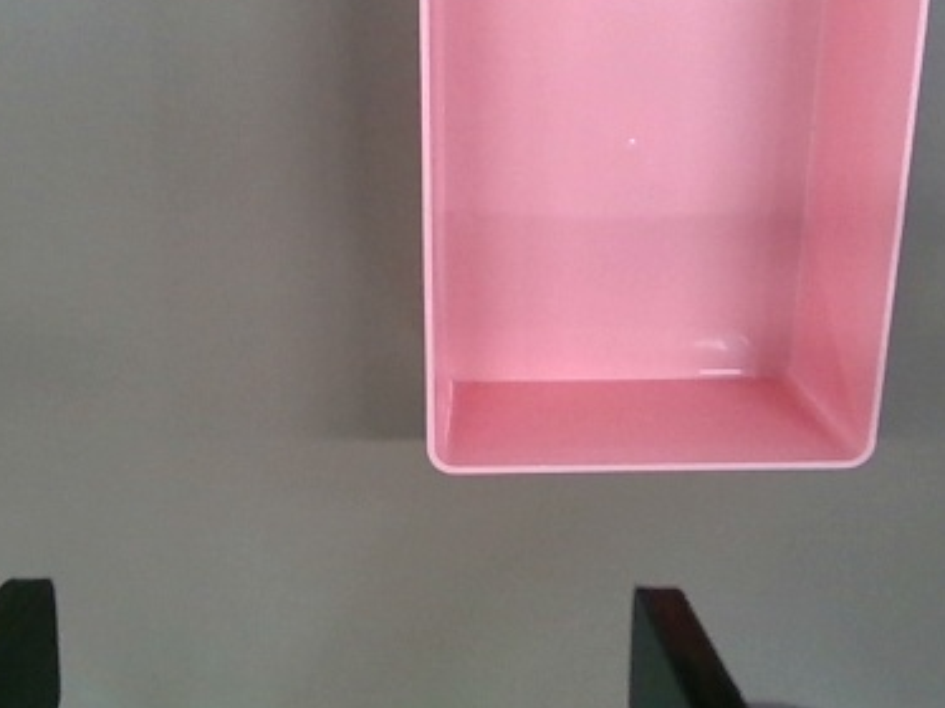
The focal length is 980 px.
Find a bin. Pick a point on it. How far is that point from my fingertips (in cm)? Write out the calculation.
Where the fingertips would meet: pixel (353, 605), depth ≈ 16.4 cm
Bin: pixel (680, 147), depth ≈ 57.5 cm
Forward = object depth − fingertip depth = 57.5 − 16.4 = 41.1 cm
Right of the fingertips ≈ 16.5 cm
Down from the fingertips ≈ -11.9 cm
Distance = √(forward² + right² + down²) = √(41.1² + 16.5² + (-11.9)²) = 45.9 cm
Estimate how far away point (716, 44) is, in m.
0.558
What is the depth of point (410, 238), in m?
0.594
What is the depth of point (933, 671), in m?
0.674
